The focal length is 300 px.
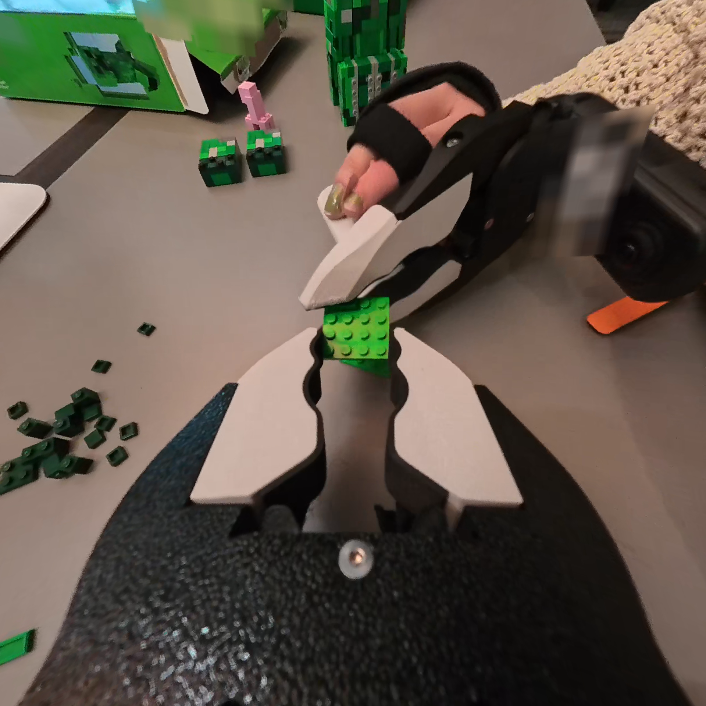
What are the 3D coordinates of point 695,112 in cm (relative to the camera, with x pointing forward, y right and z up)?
(17.3, 20.0, 14.0)

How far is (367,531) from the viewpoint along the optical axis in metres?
0.144

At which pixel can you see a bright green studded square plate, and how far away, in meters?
[357,336], 0.141 meters

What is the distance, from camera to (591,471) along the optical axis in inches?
6.00

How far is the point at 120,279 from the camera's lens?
22.7 cm

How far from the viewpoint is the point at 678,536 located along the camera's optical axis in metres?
0.138

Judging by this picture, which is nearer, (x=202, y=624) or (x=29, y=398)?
(x=202, y=624)

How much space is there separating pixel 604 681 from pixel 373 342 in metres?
0.114

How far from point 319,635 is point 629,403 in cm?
20.5

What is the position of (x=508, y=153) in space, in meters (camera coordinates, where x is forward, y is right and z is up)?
(0.134, 0.070, 0.090)

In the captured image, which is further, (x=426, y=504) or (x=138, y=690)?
(x=426, y=504)

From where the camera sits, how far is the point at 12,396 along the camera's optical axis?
0.603 ft

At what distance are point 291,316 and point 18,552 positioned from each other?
18.3 centimetres

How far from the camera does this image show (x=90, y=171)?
0.971 feet

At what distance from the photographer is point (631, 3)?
2.164 meters

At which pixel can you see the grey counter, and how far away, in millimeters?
[191,267], 230 millimeters

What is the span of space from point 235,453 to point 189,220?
257 millimetres

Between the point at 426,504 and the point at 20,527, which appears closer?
the point at 426,504

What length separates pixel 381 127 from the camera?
14.0 cm
